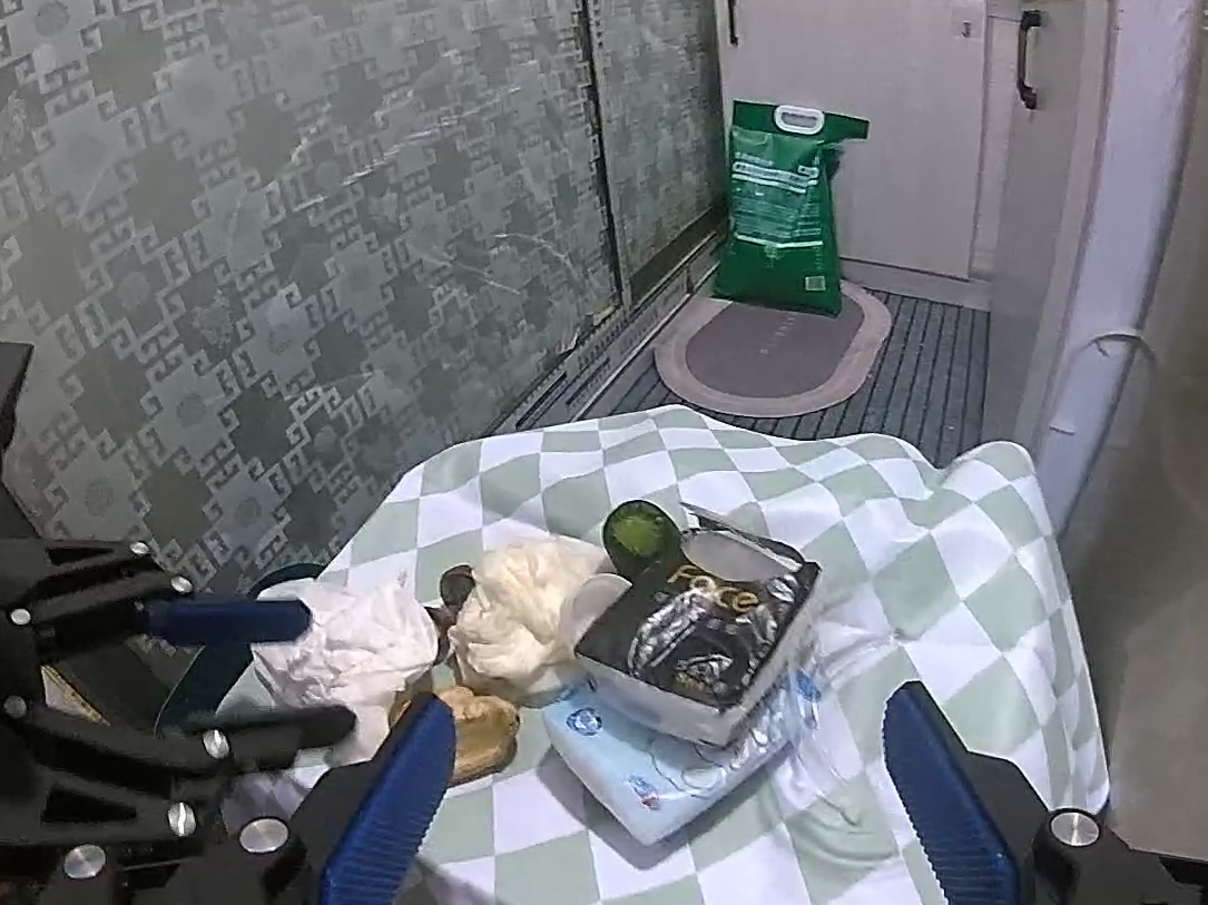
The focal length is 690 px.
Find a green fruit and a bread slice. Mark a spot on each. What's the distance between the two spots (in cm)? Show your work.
Green fruit: pixel (636, 527), depth ≈ 25.4 cm
Bread slice: pixel (475, 722), depth ≈ 20.4 cm
Offset across the image ≈ 7.8 cm
Depth offset = 25.4 - 20.4 = 5.0 cm
Total distance = sqrt(offset across the image^2 + depth offset^2) = sqrt(7.8^2 + 5.0^2) = 9.3 cm
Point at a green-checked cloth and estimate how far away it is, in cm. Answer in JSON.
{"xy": [624, 885], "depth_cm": 17.2}
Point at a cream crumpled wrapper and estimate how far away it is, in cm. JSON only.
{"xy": [518, 611], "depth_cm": 24.0}
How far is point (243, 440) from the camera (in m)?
0.53
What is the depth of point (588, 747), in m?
0.20
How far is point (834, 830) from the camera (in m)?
0.18
